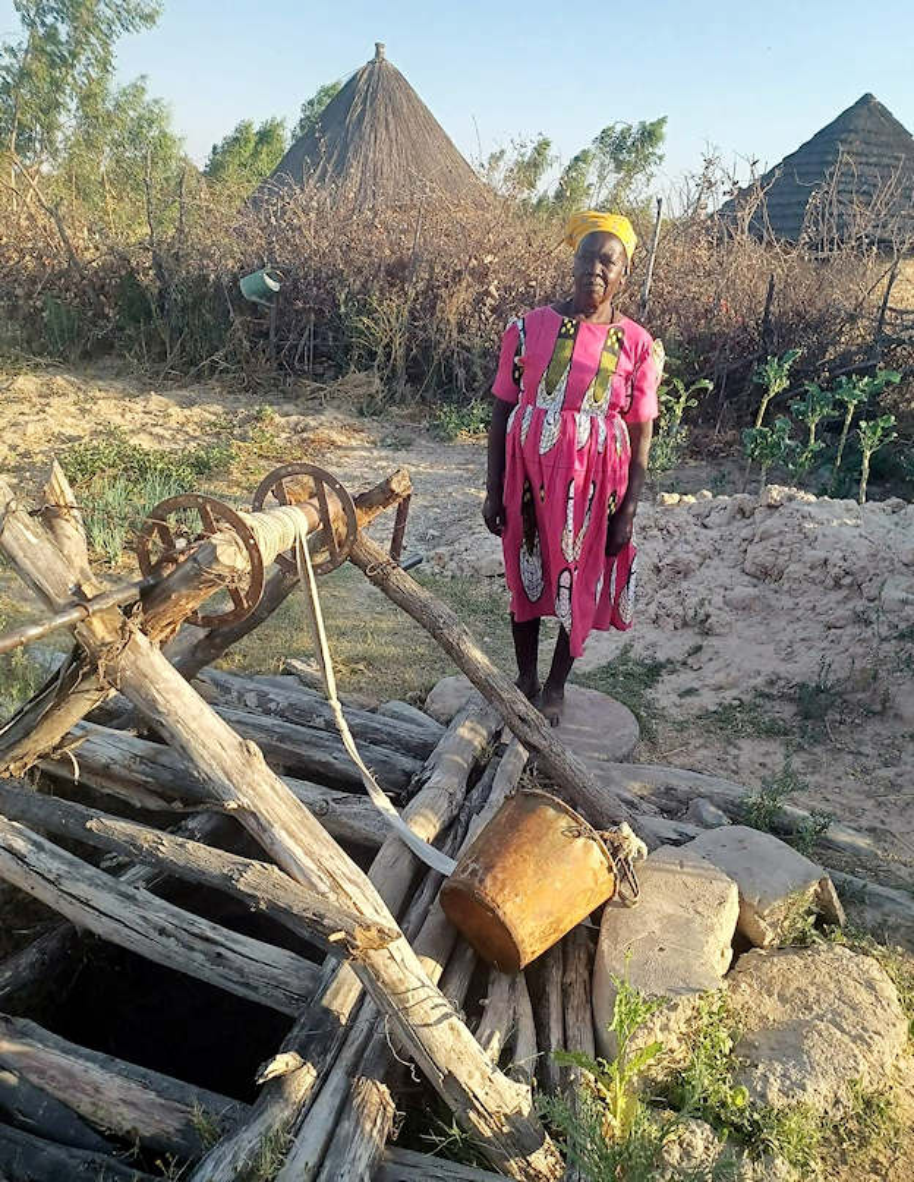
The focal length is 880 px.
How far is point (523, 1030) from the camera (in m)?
2.05
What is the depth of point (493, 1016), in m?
2.08
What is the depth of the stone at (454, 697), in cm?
383.8
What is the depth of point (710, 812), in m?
3.08
